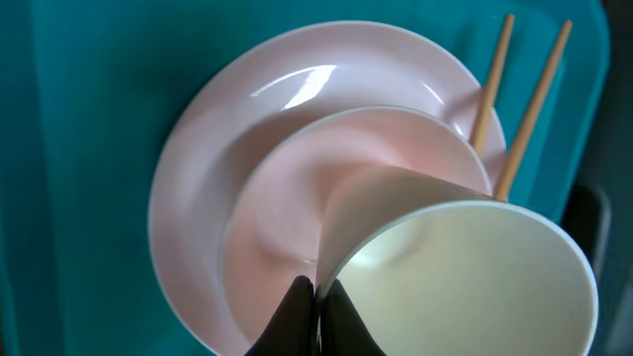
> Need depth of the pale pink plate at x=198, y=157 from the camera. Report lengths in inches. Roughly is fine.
6 in
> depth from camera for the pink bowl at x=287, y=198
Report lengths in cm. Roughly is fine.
16 cm
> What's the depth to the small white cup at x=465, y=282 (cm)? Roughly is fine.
13 cm
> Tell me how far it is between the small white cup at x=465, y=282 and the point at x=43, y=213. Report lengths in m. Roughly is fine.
0.18 m
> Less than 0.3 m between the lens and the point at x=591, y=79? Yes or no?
yes
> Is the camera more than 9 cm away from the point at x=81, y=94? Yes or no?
yes
